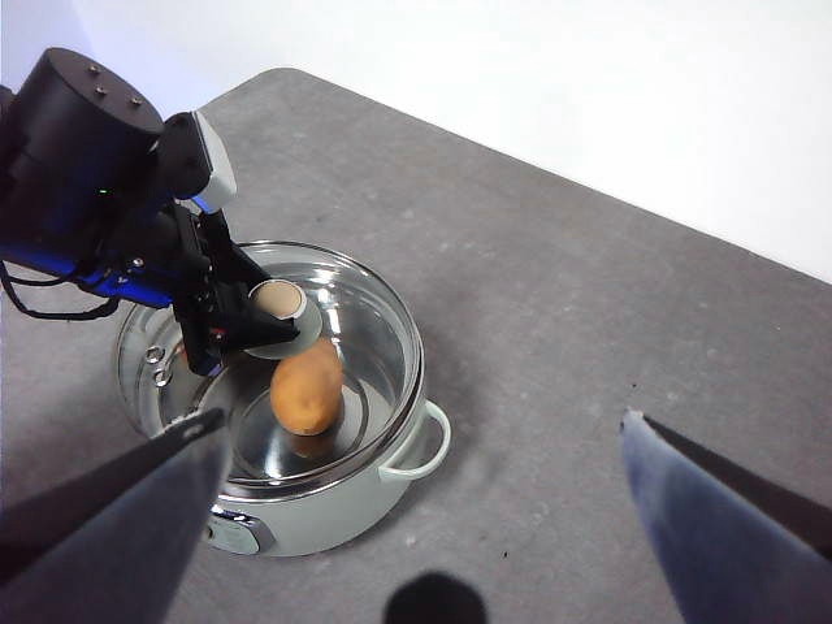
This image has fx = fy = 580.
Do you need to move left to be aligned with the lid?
Yes.
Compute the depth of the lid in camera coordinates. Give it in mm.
It's about 562 millimeters away.
